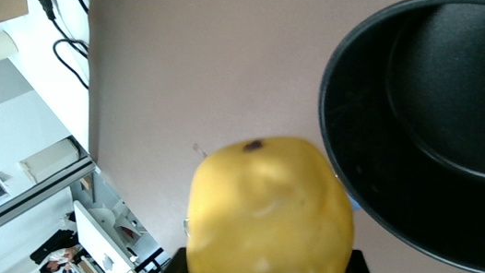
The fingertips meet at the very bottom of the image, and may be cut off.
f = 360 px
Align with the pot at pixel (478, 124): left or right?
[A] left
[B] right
[B] right
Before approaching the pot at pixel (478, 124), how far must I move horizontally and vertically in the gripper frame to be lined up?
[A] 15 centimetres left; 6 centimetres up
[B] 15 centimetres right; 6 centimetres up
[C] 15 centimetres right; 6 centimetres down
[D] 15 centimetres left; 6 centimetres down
[B] 15 centimetres right; 6 centimetres up
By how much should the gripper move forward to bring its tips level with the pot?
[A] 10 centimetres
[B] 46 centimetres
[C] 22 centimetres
[A] 10 centimetres
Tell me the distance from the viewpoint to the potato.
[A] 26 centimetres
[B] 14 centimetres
[B] 14 centimetres
